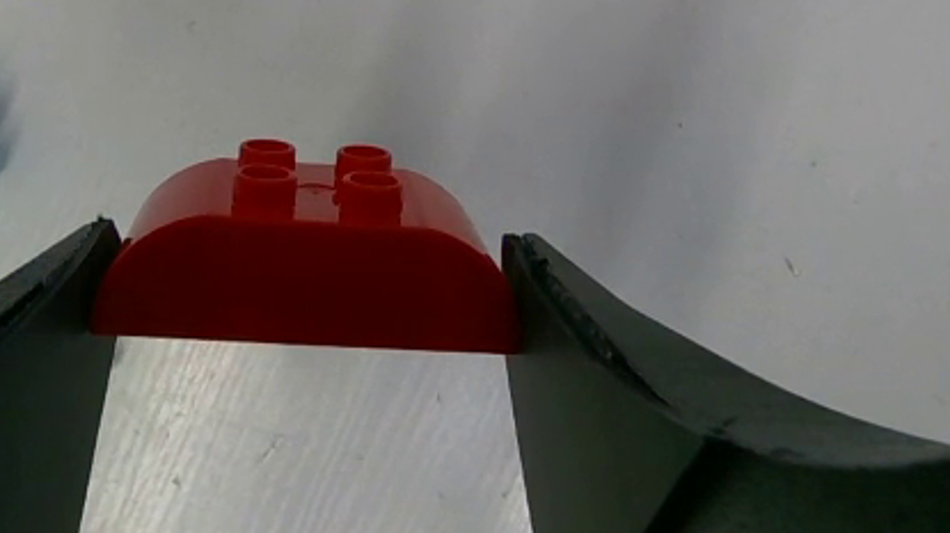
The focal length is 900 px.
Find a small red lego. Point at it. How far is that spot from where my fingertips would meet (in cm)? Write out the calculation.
Where the fingertips would meet: pixel (314, 247), depth ≈ 14.9 cm
Small red lego: pixel (273, 248), depth ≈ 12.5 cm
Ahead = object depth - fingertip depth = 12.5 - 14.9 = -2.4 cm
Right of the fingertips ≈ -0.5 cm
Down from the fingertips ≈ -0.3 cm
Total distance = √(ahead² + right² + down²) = √((-2.4)² + (-0.5)² + (-0.3)²) = 2.5 cm
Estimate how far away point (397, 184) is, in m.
0.137
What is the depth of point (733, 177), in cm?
28.8
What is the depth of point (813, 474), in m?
0.049
